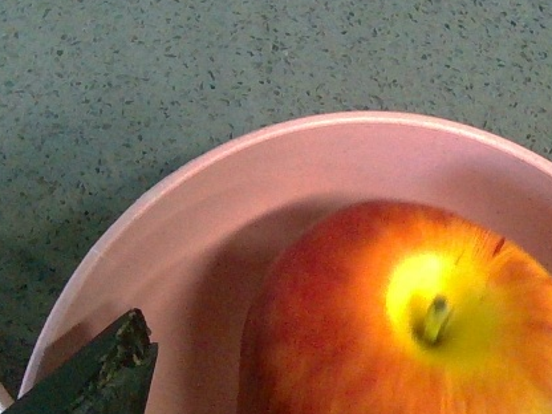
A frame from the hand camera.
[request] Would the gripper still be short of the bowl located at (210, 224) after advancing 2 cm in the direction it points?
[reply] Yes
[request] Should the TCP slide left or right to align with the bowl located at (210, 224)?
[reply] left
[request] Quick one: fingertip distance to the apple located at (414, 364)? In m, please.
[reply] 0.018
